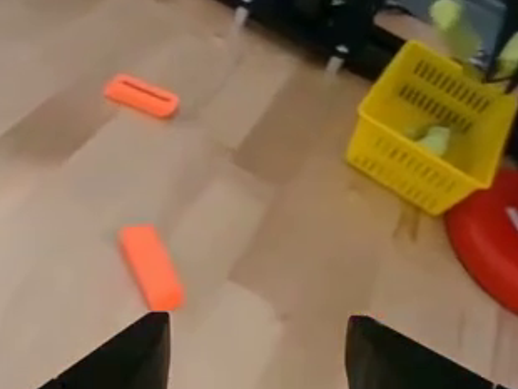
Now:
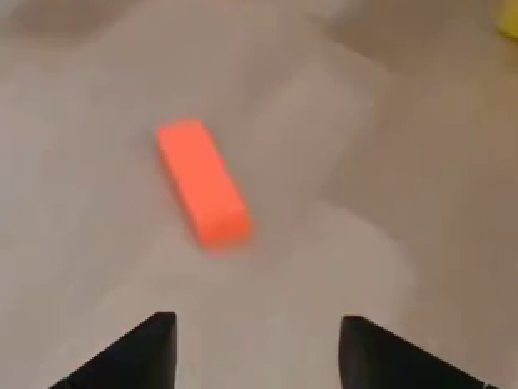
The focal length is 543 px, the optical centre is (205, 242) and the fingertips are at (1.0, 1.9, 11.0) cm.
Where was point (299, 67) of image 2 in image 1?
[214, 184]
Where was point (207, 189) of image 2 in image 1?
[156, 274]
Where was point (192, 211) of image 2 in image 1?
[146, 289]
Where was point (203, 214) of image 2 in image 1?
[153, 292]
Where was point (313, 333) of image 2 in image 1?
[222, 372]
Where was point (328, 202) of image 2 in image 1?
[234, 282]
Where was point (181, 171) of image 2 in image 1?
[138, 261]
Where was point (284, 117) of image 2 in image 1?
[204, 221]
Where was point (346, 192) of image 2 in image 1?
[246, 275]
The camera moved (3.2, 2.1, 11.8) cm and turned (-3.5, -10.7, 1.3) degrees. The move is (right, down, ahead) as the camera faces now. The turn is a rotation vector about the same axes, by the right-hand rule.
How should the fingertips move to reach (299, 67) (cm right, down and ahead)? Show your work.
Match in image 1: (214, 184)
Lens distortion: small
Without the rotation = (214, 184) rotated by (3.5, 10.7, -1.3) degrees = (316, 147)
Shift in y = 147 − 67 = 80 px
Pixels from centre = 147 − 242 = -95 px
Depth = (focal length × move down − pixels from centre × move ahead) ÷ shift = (543 × 2.1 − (-95) × 11.8) ÷ 80 = (1140.3 − (-1121)) ÷ 80 = 2261.3 ÷ 80 = 28.3 cm
Right of the camera = (x − centre x) × depth ÷ focal length = (299 − 205) × 28.3 ÷ 543 = 4.9 cm
Down from the camera = (y − centre y) × depth ÷ focal length = (67 − 242) × 28.3 ÷ 543 = -9.1 cm
Offset = (right, down, depth) − fingertips = (4.9, -9.1, 28.3) − (1.0, 1.9, 11.0) = (3.9, -11.0, 17.3) cm
Between the fingers? no
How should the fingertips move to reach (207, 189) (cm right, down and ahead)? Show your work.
Match in image 1: (156, 274)
Lens distortion: small
Without the rotation = (156, 274) rotated by (3.5, 10.7, -1.3) degrees = (258, 241)
Shift in y = 241 − 189 = 52 px
Pixels from centre = 241 − 242 = -1 px
Depth = (focal length × move down − pixels from centre × move ahead) ÷ shift = (543 × 2.1 − (-1) × 11.8) ÷ 52 = (1140.3 − (-11.8)) ÷ 52 = 1152.1 ÷ 52 = 22.2 cm
Right of the camera = (x − centre x) × depth ÷ focal length = (207 − 205) × 22.2 ÷ 543 = 0.1 cm
Down from the camera = (y − centre y) × depth ÷ focal length = (189 − 242) × 22.2 ÷ 543 = -2.2 cm
Offset = (right, down, depth) − fingertips = (0.1, -2.2, 22.2) − (1.0, 1.9, 11.0) = (-0.9, -4.1, 11.2) cm
Between the fingers? no
